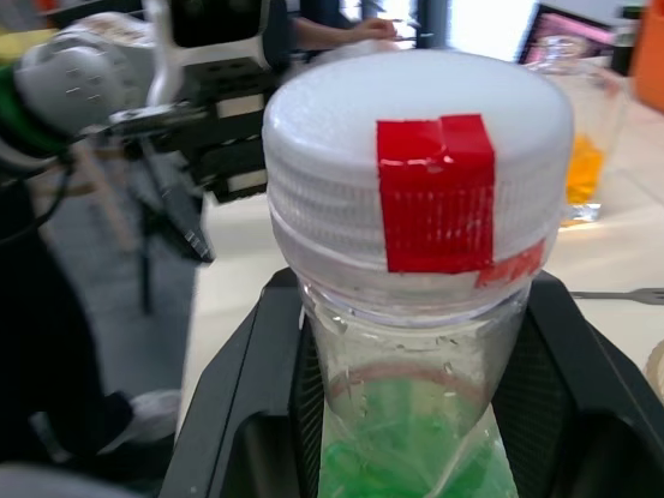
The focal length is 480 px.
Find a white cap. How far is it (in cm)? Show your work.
Position in the image: (387, 238)
Opposite edges: (269, 179), (563, 179)
Apparent size = 563 - 269 = 294 px
Physical size: about 3.6 cm
Distance = focal length * physical size / apparent size = 480 * 3.6 / 294 = 5.9 cm
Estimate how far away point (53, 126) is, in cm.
27.6
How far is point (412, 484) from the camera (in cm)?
8.5
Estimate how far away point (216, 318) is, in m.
0.316
